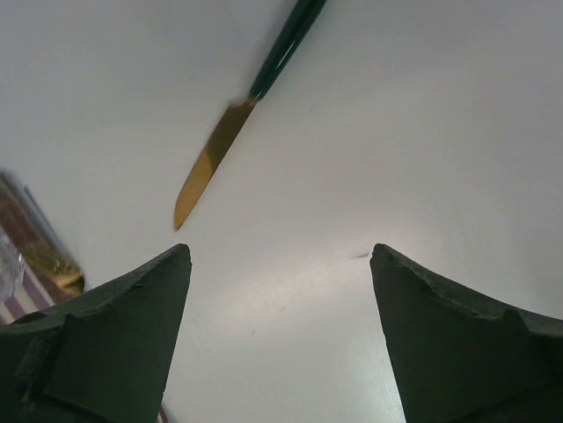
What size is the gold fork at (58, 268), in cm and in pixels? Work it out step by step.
Physical span ≈ 5.7 cm
Opposite edges: (27, 244), (83, 288)
Span in the image = √((83 - 27)² + (288 - 244)²) = 71 px
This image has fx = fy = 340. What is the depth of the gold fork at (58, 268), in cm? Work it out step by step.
Depth = focal length · physical span / span in the image = 340 · 5.7 / 71 = 27.3 cm
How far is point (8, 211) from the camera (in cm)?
27.3
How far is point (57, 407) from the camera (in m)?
0.065
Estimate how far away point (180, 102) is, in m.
0.239
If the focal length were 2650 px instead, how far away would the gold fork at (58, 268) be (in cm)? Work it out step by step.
Depth = focal length · physical span / span in the image = 2650 · 5.7 / 71 = 212.7 cm
